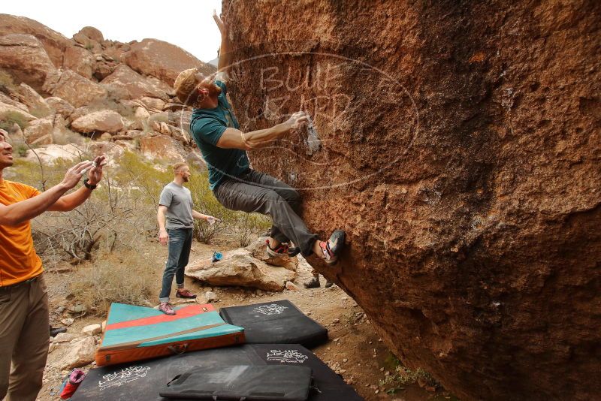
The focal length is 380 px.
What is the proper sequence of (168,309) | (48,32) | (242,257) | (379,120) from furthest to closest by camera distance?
(48,32) → (242,257) → (168,309) → (379,120)

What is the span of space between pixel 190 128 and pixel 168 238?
93.3 inches

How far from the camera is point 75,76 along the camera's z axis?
19875mm

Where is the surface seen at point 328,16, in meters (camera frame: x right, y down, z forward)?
(0.15, -0.99, 2.03)

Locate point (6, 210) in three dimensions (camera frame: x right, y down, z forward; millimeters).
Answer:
(-1567, 54, 2016)

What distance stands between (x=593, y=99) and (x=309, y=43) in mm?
1404

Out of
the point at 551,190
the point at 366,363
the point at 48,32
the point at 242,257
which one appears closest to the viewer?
the point at 551,190

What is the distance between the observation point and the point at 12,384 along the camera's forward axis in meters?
2.39

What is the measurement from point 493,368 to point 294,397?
116 centimetres

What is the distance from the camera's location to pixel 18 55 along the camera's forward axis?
18.8m

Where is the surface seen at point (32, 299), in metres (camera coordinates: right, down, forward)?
(-1.67, 0.62, 2.37)

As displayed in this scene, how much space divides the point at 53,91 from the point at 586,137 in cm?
2279

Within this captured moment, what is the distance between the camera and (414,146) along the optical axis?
1852 millimetres

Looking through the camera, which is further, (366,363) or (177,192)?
(177,192)

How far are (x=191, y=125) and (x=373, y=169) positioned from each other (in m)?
1.26

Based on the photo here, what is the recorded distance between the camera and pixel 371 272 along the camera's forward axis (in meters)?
2.24

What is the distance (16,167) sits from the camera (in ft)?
30.8

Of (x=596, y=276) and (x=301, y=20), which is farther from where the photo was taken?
(x=301, y=20)

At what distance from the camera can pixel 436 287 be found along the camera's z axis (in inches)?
76.0

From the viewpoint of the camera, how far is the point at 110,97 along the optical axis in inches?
790

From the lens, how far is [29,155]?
12.5 m

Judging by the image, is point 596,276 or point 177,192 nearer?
point 596,276

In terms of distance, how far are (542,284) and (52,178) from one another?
28.2 ft
